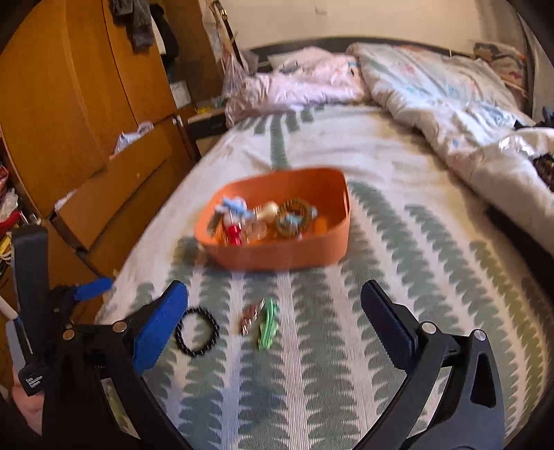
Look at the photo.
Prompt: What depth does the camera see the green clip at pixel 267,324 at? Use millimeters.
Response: Approximately 218 mm.

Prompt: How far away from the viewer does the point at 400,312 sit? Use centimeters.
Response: Approximately 7.4 cm.

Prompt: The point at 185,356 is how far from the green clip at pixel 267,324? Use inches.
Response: Approximately 4.2 in.

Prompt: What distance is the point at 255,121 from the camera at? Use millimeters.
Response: Approximately 889 mm.

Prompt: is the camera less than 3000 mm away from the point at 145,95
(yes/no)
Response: Yes.

